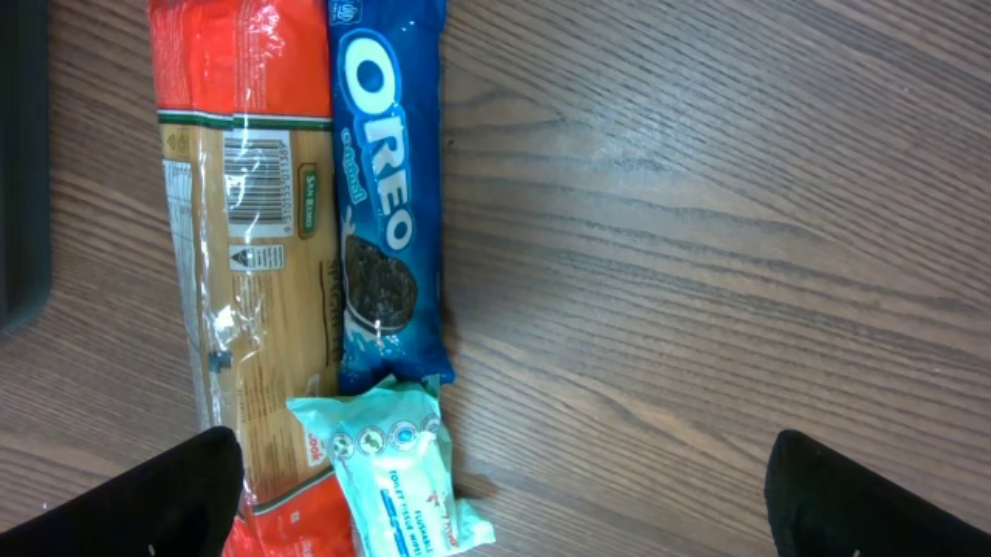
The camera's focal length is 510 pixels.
**Question:** where's the orange cracker pack relative to the fingertips? xyz in metres, axes x right, y down, z forward
**Answer:** (-0.098, -0.122, 0.096)

**Question:** In metres, what are the coordinates of the blue Oreo packet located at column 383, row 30 in a camera-aligned frame (x right, y down, z forward) whose origin is the gripper's fingertip point?
**Answer:** (-0.045, -0.133, 0.104)

